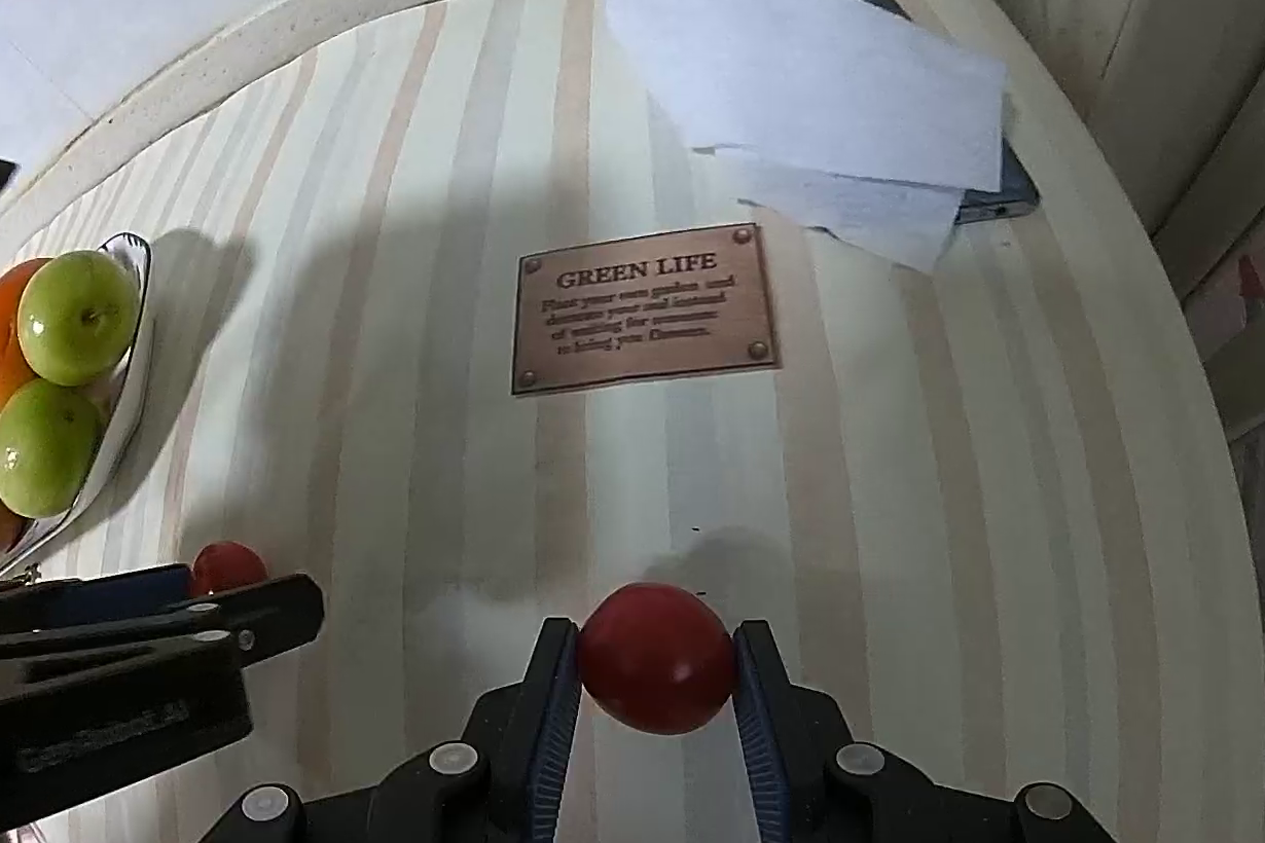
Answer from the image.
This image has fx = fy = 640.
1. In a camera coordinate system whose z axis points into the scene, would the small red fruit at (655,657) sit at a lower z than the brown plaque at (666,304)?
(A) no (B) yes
B
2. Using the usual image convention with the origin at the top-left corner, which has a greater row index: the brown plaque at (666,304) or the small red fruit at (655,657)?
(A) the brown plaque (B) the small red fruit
B
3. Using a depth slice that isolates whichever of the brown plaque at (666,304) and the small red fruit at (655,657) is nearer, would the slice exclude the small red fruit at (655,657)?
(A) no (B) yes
A
